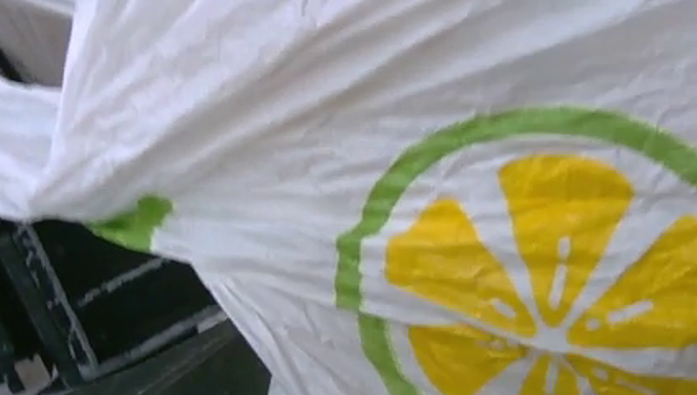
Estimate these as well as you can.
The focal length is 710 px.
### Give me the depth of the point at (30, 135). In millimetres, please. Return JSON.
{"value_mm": 136}

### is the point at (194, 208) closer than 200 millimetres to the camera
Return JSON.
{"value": true}

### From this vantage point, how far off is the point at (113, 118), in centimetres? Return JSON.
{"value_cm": 10.5}

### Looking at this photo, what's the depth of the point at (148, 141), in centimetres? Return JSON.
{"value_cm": 10.1}

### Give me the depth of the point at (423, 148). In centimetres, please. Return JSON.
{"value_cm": 8.5}

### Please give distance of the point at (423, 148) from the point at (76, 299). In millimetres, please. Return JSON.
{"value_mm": 167}

